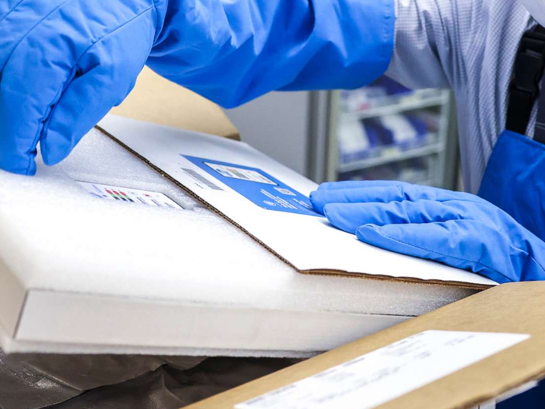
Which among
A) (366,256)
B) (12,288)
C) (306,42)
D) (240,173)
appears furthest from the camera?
(306,42)

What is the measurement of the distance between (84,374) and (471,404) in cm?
43

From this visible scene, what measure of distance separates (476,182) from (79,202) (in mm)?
820

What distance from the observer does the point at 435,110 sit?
160 inches

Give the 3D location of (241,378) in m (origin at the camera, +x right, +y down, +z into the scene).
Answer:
(-0.03, 0.16, 0.85)

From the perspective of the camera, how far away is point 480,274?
854mm

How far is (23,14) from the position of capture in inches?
33.9

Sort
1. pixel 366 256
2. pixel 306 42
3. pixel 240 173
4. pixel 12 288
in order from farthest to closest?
pixel 306 42, pixel 240 173, pixel 366 256, pixel 12 288

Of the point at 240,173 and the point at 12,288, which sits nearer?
the point at 12,288

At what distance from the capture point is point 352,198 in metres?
0.93

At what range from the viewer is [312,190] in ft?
3.26

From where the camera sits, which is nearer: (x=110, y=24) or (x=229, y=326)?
(x=229, y=326)

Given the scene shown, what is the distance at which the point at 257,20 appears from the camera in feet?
3.80

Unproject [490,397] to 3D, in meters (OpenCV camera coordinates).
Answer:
(0.13, 0.11, 0.52)

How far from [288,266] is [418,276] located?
128mm

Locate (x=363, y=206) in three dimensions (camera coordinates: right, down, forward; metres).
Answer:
(0.09, 0.00, 0.87)

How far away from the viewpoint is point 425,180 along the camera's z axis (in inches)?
163

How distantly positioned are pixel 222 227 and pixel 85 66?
9.5 inches

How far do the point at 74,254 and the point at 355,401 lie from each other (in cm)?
21

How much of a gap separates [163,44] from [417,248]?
1.38 feet

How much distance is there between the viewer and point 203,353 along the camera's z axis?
0.68m

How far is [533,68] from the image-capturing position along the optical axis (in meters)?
1.21

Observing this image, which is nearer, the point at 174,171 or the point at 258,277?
the point at 258,277
